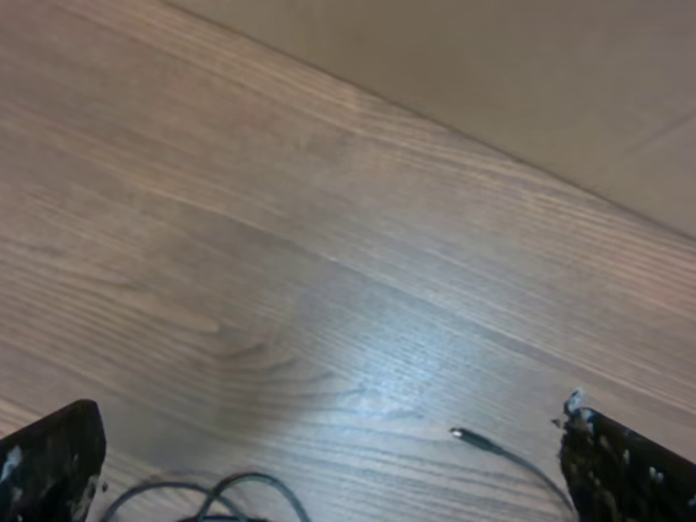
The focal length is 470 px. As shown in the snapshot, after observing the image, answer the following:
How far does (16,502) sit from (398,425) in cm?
35.1

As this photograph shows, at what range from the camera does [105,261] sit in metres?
0.39

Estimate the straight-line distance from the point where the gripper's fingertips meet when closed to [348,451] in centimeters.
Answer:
31.5

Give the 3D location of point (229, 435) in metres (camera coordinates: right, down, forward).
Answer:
(-0.095, 0.141, 0.376)

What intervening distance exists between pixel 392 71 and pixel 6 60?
0.35 meters

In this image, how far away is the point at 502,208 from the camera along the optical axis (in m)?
0.45

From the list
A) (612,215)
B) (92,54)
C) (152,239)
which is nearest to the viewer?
(152,239)

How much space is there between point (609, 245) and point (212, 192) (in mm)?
375

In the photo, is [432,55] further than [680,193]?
No

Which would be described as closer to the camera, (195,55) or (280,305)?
(280,305)

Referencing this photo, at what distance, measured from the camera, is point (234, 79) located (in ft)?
1.44

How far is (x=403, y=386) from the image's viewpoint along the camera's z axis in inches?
15.83

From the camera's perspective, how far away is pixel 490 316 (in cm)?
42.4

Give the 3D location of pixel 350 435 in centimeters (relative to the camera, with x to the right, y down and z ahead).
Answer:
(0.2, 14.4, 38.8)

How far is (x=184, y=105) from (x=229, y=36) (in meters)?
0.08

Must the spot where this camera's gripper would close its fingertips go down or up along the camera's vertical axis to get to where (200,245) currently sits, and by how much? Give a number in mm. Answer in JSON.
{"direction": "up", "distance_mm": 47}

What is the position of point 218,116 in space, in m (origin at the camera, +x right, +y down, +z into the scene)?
(-0.119, -0.132, 0.429)

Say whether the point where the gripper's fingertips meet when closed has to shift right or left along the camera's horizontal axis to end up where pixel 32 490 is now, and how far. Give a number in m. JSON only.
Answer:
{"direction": "left", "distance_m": 0.048}

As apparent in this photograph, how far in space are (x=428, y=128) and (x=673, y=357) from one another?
312 mm

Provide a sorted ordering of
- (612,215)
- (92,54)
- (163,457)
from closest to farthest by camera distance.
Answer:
(163,457) → (92,54) → (612,215)

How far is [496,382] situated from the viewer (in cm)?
41.3

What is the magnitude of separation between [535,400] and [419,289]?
0.460 feet

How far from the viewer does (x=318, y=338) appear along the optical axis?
1.315 feet

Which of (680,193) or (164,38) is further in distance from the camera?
(164,38)

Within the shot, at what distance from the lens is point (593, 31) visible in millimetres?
300

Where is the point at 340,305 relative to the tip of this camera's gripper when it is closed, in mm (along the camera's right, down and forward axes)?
(-4, 4, 314)

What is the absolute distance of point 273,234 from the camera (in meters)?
0.41
